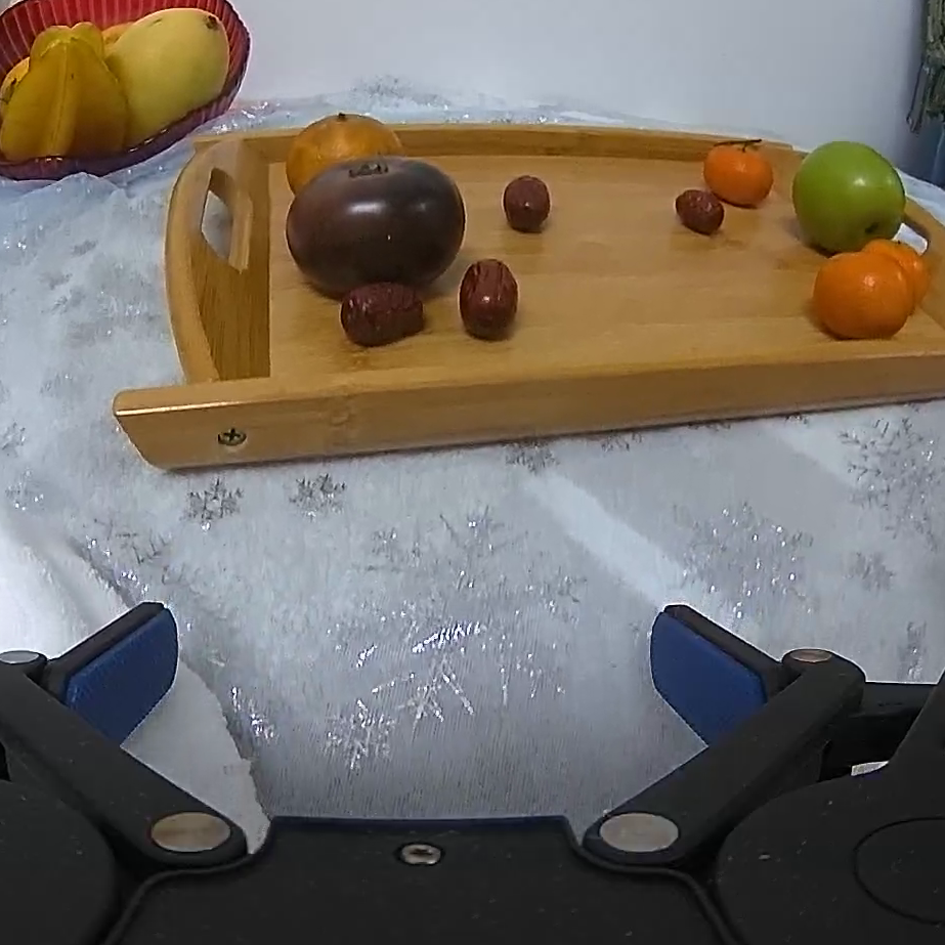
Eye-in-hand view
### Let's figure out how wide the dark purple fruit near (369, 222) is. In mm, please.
64

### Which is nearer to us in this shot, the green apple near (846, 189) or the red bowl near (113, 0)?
green apple

